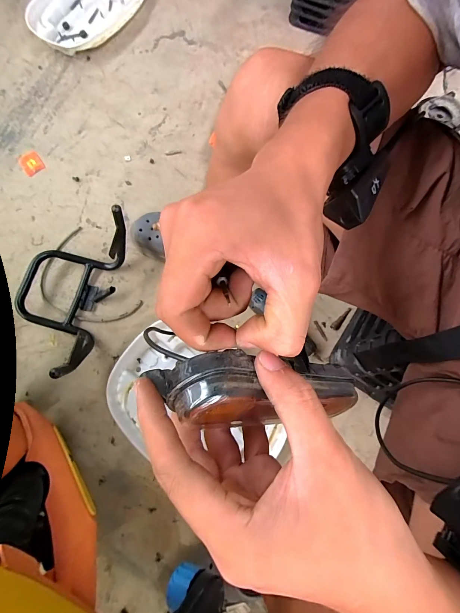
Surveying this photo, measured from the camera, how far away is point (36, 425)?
436 mm

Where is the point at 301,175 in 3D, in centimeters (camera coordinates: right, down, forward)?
(3.8, -6.9, 15.4)

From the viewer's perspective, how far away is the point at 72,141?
786 mm

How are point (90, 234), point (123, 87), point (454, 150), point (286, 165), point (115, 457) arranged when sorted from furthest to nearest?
point (123, 87) > point (90, 234) > point (115, 457) > point (454, 150) > point (286, 165)

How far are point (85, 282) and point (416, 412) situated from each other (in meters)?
0.676

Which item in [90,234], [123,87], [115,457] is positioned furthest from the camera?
[123,87]

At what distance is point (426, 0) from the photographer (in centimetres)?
19.1

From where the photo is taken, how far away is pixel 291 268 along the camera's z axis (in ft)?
0.447

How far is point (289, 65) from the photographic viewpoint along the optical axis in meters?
0.247

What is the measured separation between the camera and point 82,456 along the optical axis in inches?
23.66

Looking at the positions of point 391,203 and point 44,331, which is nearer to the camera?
point 391,203

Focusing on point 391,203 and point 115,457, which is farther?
point 115,457

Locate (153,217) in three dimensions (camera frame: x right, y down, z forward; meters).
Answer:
(-0.177, -0.204, 0.668)

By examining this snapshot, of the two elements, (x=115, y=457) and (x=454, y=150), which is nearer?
(x=454, y=150)

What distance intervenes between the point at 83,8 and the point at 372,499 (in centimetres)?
133.3

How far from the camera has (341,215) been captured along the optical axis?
22.9 cm

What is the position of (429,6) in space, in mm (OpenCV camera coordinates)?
(133, -200, 193)

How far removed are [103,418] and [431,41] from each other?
28.36 inches

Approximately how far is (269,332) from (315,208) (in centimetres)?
7.0

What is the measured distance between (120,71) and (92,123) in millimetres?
192

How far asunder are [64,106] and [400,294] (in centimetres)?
98.6

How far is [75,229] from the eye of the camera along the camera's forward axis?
0.716 meters

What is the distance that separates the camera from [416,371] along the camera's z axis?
0.390 meters
